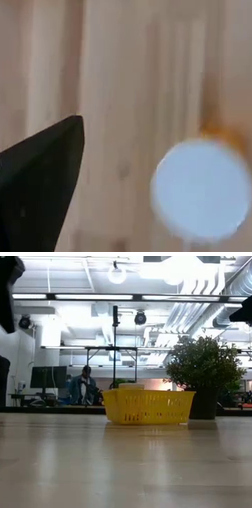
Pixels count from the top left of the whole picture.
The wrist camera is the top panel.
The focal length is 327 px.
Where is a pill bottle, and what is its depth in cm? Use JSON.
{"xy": [202, 185], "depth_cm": 14.6}
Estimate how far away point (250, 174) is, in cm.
20.4
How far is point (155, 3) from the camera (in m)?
0.220
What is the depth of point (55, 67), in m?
0.241
